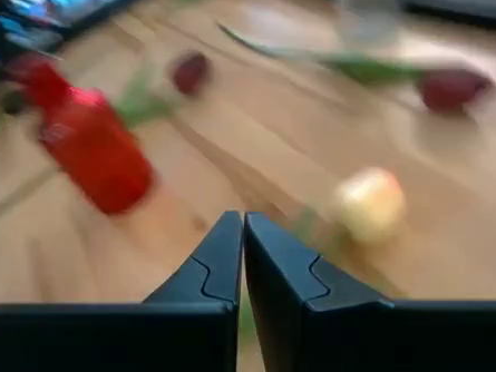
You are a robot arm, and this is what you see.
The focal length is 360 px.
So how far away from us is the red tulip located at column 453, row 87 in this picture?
Roughly 22.2cm from the viewpoint.
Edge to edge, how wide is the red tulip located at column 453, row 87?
I'd estimate 2.6cm.
